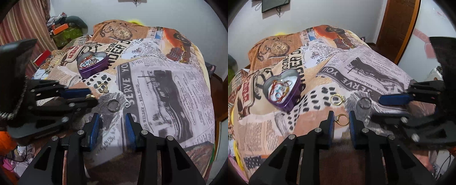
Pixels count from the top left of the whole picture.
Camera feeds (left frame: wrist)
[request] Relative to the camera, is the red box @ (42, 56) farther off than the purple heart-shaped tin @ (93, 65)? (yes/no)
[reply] yes
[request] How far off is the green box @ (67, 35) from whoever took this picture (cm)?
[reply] 113.6
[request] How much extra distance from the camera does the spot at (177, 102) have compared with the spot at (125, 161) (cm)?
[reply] 6.8
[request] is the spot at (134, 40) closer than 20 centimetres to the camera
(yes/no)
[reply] no
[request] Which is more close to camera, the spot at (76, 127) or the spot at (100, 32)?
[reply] spot at (76, 127)
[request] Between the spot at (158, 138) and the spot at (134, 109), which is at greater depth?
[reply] spot at (134, 109)
